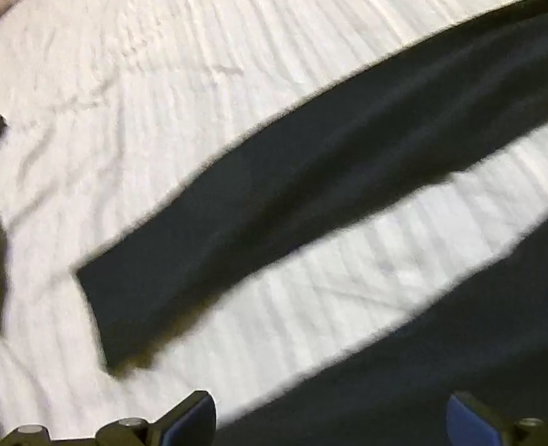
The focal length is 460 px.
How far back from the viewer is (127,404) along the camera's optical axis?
0.344 metres

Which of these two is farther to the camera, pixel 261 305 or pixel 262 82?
pixel 262 82

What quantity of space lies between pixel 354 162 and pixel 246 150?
10.5 centimetres

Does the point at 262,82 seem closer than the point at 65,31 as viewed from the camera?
Yes

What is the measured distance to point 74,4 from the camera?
861 millimetres

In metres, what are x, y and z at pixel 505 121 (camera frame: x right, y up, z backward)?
(0.183, 0.088, -0.339)

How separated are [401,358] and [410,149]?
16.6 centimetres

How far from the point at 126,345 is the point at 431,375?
0.242 m

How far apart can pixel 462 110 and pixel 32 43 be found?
0.885 meters

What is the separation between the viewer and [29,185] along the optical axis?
539mm

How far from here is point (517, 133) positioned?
1.082 feet

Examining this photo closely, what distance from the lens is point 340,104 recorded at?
0.412 m

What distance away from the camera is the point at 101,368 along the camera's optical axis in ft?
1.212

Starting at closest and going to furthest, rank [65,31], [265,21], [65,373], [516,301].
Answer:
[516,301], [65,373], [265,21], [65,31]

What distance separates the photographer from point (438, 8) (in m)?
0.449

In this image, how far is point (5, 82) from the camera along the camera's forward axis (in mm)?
796

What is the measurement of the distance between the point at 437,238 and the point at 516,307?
0.075 m

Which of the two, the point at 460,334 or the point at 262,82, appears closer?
the point at 460,334

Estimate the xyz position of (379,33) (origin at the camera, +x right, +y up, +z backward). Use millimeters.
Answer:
(104, 203, -456)

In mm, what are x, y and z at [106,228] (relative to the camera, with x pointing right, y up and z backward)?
(-170, -1, -452)

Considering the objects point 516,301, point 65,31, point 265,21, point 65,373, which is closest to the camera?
point 516,301

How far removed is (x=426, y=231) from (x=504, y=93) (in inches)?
5.80

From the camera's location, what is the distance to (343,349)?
0.989 feet
